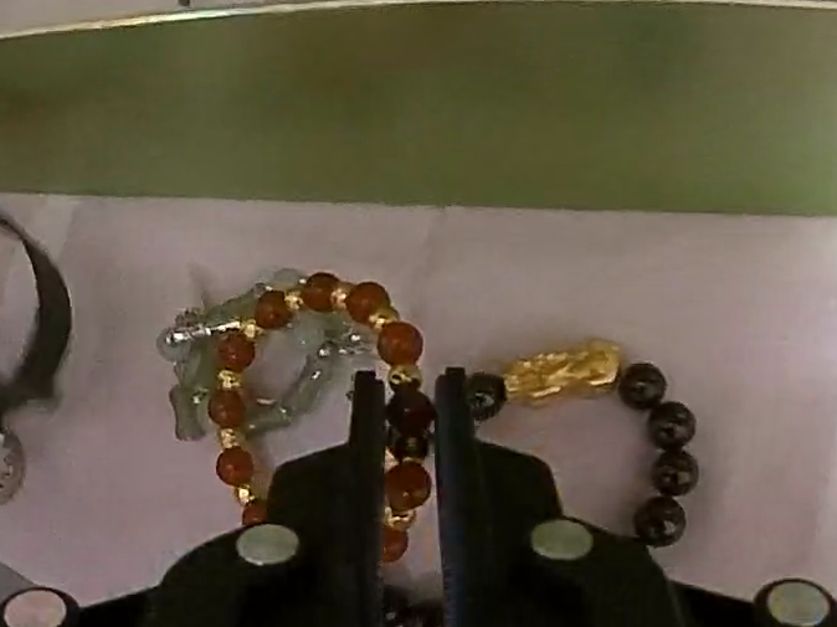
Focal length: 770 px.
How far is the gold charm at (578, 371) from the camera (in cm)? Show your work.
Real size ≈ 2.3 cm
Endpoints: (507, 389), (622, 360)
Size in the image = √((622 - 507)² + (389 - 360)²) = 119 px
Distance = focal length × real size / size in the image = 770 × 2.3 / 119 = 14.9 cm
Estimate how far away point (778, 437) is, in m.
0.132
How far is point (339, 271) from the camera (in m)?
0.166
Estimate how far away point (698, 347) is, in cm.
14.3
